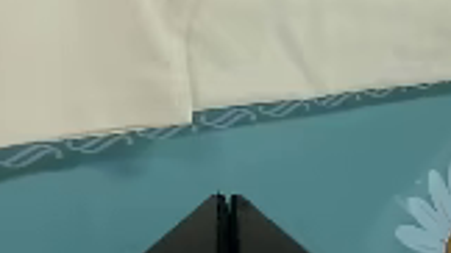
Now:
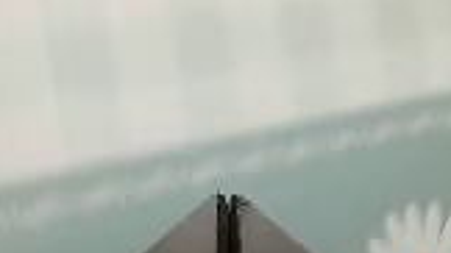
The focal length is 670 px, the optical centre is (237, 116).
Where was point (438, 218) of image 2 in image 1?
out of view
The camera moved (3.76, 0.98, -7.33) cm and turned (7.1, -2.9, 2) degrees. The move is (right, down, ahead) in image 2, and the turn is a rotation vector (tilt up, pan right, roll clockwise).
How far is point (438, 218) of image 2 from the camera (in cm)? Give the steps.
Same point in image 1: out of view, so can't triangulate
Depth: about 50.0 cm
